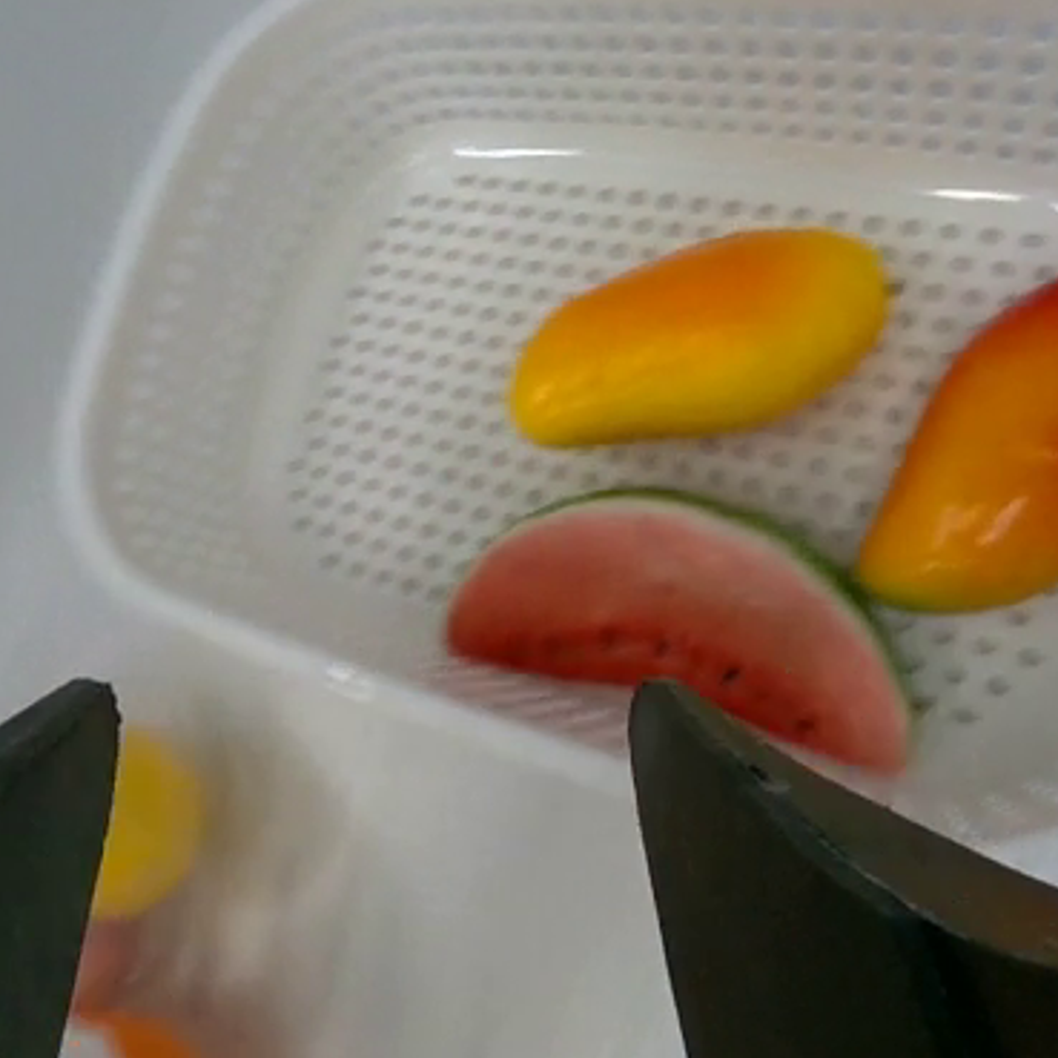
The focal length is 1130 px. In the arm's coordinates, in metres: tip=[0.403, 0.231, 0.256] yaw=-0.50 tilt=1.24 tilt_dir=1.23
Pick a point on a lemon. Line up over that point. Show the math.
Lemon: pixel (156, 821)
Spot straight below the gripper: (696, 833)
Offset right in the picture ≈ -0.171 m
Offset up in the picture ≈ 0.006 m
Picture right, in the arm's axes = (cos(yaw), sin(yaw)) = (cos(-0.50), sin(-0.50)) = (0.878, -0.479)
Picture up, in the arm's axes = (-sin(yaw), cos(yaw)) = (0.479, 0.878)
Move = offset right * picture right + offset up * picture up = -0.171 * (0.878, -0.479) + 0.006 * (0.479, 0.878) = (-0.147, 0.087) m
New position = tip + move = (0.403, 0.231) + (-0.147, 0.087) = (0.256, 0.318) m
Distance to move = sqrt((-0.147)^2 + 0.087^2) = 0.171 m
Lined up before moving (within 0.02 m)? 0.171 >= 0.02, so no
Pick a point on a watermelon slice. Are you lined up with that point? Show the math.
Watermelon slice: pixel (620, 586)
Spot straight below the gripper: (696, 833)
Offset right in the picture ≈ -0.011 m
Offset up in the picture ≈ 0.072 m
Picture right, in the arm's axes = (cos(yaw), sin(yaw)) = (cos(-0.50), sin(-0.50)) = (0.878, -0.479)
Picture up, in the arm's axes = (-sin(yaw), cos(yaw)) = (0.479, 0.878)
Move = offset right * picture right + offset up * picture up = -0.011 * (0.878, -0.479) + 0.072 * (0.479, 0.878) = (0.025, 0.068) m
New position = tip + move = (0.403, 0.231) + (0.025, 0.068) = (0.428, 0.299) m
Distance to move = sqrt(0.025^2 + 0.068^2) = 0.072 m
Lined up (within 0.02 m)? 0.072 >= 0.02, so no
